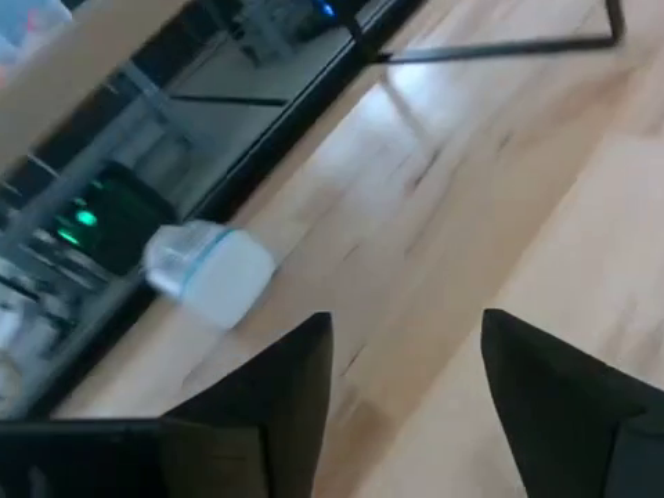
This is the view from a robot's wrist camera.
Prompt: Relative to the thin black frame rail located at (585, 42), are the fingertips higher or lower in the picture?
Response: lower

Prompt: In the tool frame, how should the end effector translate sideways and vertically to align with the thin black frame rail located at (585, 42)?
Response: right: 110 millimeters, then up: 81 millimeters

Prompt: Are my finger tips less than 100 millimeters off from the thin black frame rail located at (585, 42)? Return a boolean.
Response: false

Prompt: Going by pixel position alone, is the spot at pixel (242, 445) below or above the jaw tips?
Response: below

